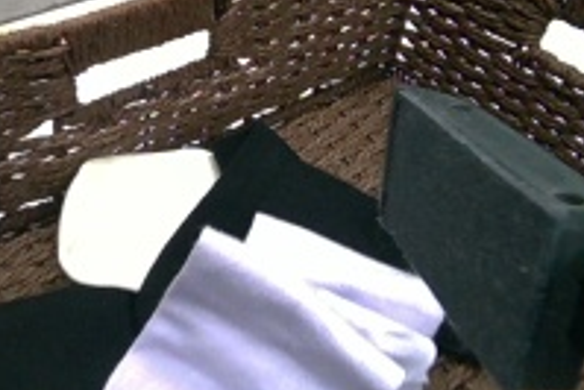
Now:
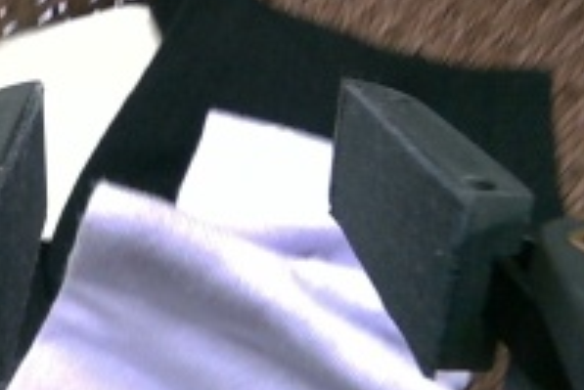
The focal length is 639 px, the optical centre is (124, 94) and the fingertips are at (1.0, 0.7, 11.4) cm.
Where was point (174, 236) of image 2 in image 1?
[249, 269]
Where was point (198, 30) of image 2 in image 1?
[250, 164]
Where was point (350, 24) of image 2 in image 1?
[345, 181]
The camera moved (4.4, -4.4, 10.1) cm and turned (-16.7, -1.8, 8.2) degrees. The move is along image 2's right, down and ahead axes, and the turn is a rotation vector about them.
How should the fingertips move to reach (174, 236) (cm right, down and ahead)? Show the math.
In image 1: (249, 269)
Lens distortion: small
Corrected for the turn = (249, 269) rotated by (16.7, 1.8, -8.2) degrees = (276, 59)
Parallax in y = 59 − 236 = -177 px
Pixels from centre = 59 − 94 = -35 px
Depth = (focal length × move down − pixels from centre × move ahead) ÷ parallax = (639 × (-4.4) − (-35) × 10.1) ÷ (-177) = (-2811.6 − (-353.5)) ÷ (-177) = -2458.1 ÷ (-177) = 13.9 cm
Right of the camera = (x − centre x) × depth ÷ focal length = (174 − 124) × 13.9 ÷ 639 = 1.1 cm
Down from the camera = (y − centre y) × depth ÷ focal length = (236 − 94) × 13.9 ÷ 639 = 3.1 cm
From the fingertips = (right, down, depth) − fingertips = (1.1, 3.1, 13.9) − (1.0, 0.7, 11.4) = (0.1, 2.4, 2.5) cm
Between the fingers? no
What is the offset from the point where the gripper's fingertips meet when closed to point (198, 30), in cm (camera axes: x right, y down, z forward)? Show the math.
In image 1: (250, 164)
Lens distortion: small
Corrected for the turn = (250, 164) rotated by (16.7, 1.8, -8.2) degrees = (268, -44)
Parallax in y = -44 − 30 = -74 px
Pixels from centre = -44 − 94 = -138 px
Depth = (focal length × move down − pixels from centre × move ahead) ÷ parallax = (639 × (-4.4) − (-138) × 10.1) ÷ (-74) = (-2811.6 − (-1393.8)) ÷ (-74) = -1417.8 ÷ (-74) = 19.2 cm
Right of the camera = (x − centre x) × depth ÷ focal length = (198 − 124) × 19.2 ÷ 639 = 2.2 cm
Down from the camera = (y − centre y) × depth ÷ focal length = (30 − 94) × 19.2 ÷ 639 = -1.9 cm
From the fingertips = (right, down, depth) − fingertips = (2.2, -1.9, 19.2) − (1.0, 0.7, 11.4) = (1.2, -2.6, 7.8) cm
Between the fingers? no
